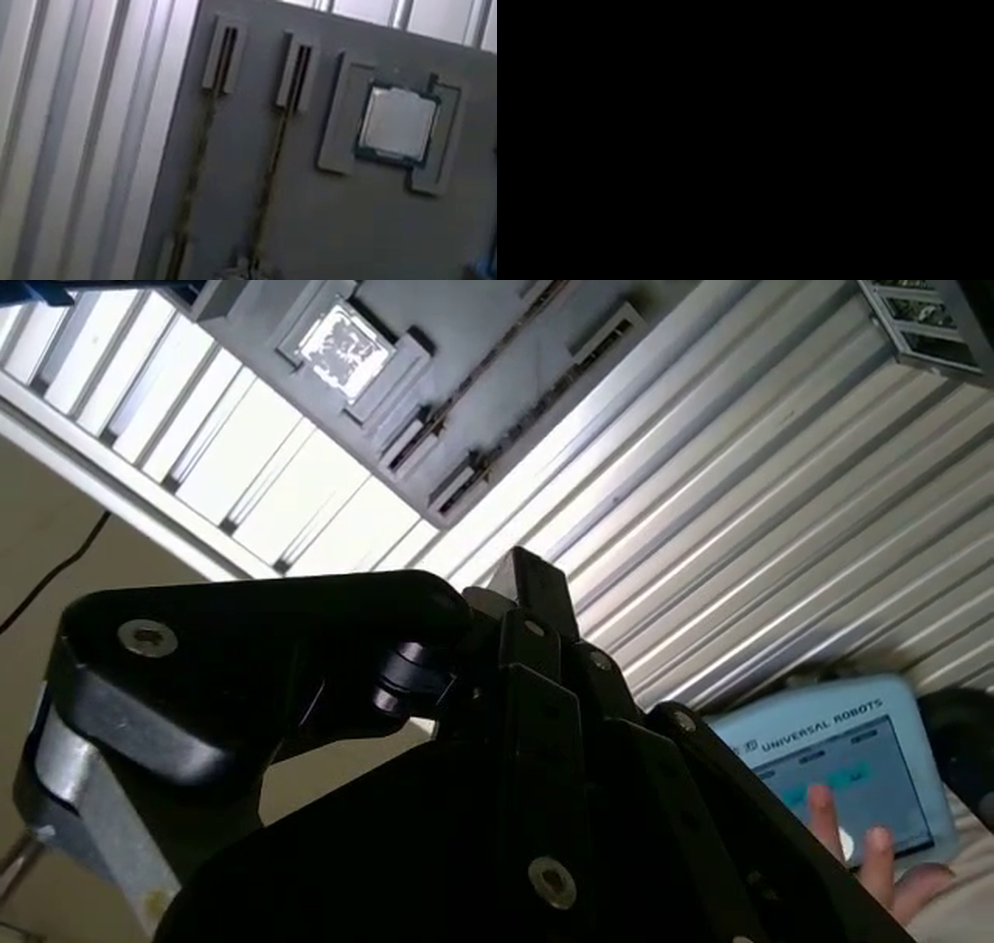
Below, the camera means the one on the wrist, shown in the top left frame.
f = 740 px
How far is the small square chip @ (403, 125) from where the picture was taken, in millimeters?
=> It's about 355 mm away.
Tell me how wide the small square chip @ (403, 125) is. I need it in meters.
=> About 0.034 m across.
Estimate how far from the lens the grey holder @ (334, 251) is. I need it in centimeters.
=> Approximately 36.6 cm.
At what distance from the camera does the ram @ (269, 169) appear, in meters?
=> The depth is 0.362 m.
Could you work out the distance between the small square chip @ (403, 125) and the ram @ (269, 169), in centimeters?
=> Looks like 6.8 cm.
